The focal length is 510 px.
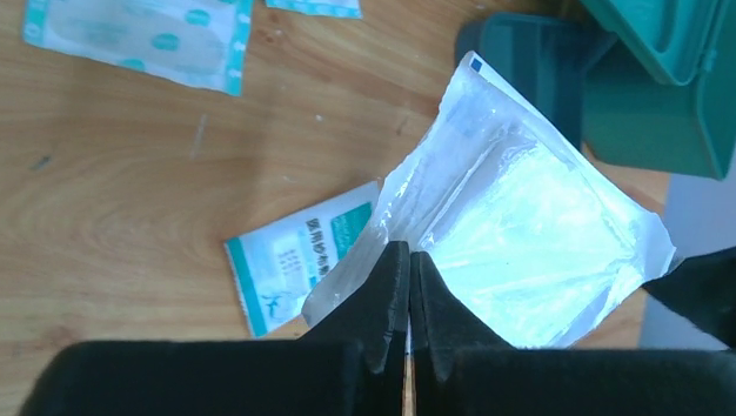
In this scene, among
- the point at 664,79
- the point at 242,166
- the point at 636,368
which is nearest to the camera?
the point at 636,368

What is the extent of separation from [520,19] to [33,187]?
0.316 meters

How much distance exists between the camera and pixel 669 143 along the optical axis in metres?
0.439

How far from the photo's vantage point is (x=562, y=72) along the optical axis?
45.1 centimetres

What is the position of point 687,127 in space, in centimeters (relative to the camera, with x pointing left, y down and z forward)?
(-26.6, -6.7, 39.9)

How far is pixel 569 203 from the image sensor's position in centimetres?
15.6

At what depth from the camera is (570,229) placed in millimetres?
159

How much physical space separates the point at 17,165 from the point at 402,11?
0.735ft

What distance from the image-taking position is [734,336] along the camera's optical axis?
272 millimetres

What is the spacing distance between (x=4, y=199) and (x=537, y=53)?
35.6cm

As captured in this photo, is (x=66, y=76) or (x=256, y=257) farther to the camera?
(x=256, y=257)

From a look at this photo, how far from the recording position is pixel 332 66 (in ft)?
0.959

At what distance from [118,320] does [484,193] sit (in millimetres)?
181

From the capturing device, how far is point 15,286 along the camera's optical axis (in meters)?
0.211

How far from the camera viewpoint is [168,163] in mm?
241

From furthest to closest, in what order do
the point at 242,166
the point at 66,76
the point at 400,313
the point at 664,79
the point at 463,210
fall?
the point at 664,79 > the point at 242,166 > the point at 66,76 > the point at 463,210 > the point at 400,313

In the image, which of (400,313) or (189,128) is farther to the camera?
(189,128)

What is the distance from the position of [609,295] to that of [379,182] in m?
0.184

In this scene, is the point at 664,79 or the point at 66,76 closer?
the point at 66,76

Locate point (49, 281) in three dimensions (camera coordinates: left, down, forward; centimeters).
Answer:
(13.0, 3.0, 21.8)

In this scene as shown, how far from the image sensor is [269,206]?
28.1cm

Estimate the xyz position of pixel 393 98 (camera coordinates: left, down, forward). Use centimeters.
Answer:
(-1.7, -7.1, 32.7)
